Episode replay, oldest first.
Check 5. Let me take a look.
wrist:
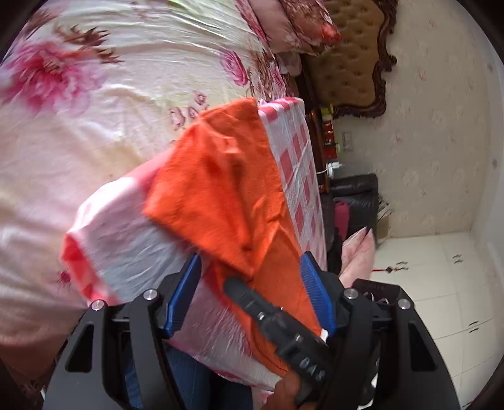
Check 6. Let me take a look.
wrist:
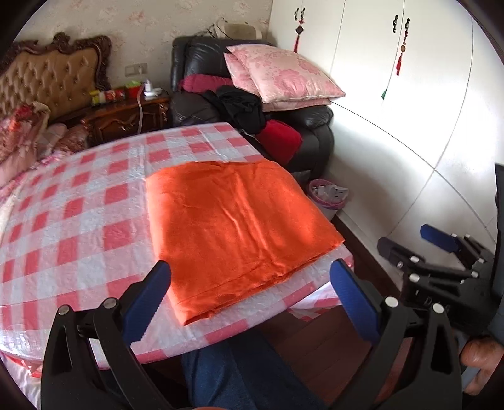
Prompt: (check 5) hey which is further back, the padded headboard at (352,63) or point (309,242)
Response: the padded headboard at (352,63)

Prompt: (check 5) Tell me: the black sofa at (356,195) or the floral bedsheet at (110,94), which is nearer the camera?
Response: the floral bedsheet

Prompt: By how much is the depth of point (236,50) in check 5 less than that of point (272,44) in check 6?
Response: 69.1cm

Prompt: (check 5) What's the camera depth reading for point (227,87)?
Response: 39.5cm

